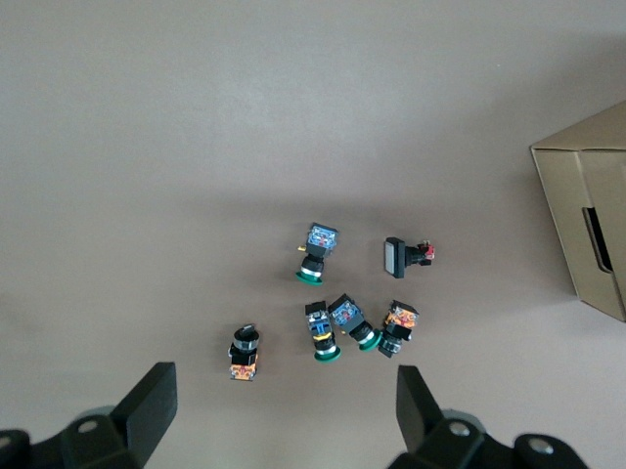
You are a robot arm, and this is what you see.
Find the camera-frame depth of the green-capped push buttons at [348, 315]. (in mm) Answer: 513 millimetres
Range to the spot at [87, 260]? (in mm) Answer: 508 millimetres
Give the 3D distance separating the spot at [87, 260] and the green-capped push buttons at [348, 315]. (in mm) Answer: 361 millimetres
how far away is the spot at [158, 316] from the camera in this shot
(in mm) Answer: 529 millimetres
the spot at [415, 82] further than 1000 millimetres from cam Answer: No
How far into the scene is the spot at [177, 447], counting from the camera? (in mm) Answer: 577 millimetres
